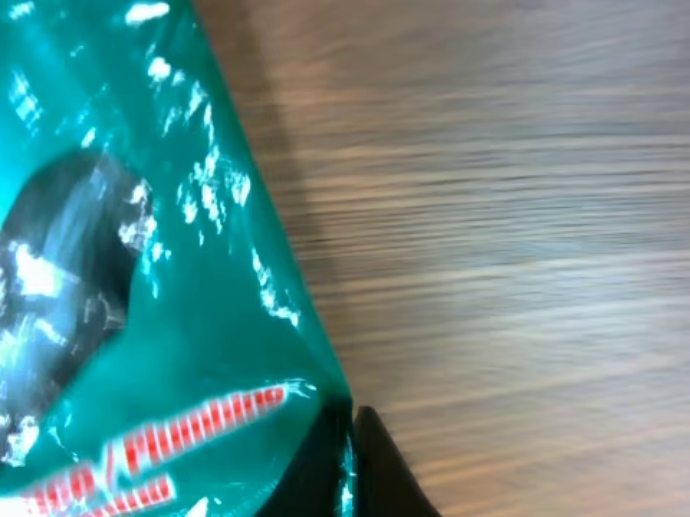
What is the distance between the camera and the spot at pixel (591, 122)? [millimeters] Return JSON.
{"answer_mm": 77}
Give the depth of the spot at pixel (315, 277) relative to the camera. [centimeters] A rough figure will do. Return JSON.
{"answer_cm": 8}
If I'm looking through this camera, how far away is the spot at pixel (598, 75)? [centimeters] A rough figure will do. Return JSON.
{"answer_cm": 7}
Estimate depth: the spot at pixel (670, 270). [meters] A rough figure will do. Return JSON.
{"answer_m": 0.10}
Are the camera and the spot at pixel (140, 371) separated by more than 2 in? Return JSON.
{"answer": true}
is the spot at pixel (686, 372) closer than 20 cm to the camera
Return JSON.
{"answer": true}
